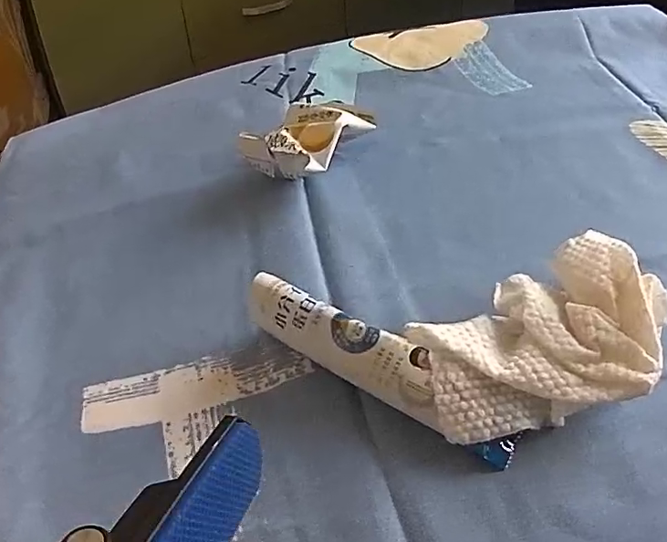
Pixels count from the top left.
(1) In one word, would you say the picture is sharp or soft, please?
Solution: Soft
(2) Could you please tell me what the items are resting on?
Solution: A table covered with cloth
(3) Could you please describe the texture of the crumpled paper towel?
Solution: Embossed with small raised bumps
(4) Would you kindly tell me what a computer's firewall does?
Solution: Filters network traffic
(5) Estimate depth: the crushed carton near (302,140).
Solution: ~32.7 cm.
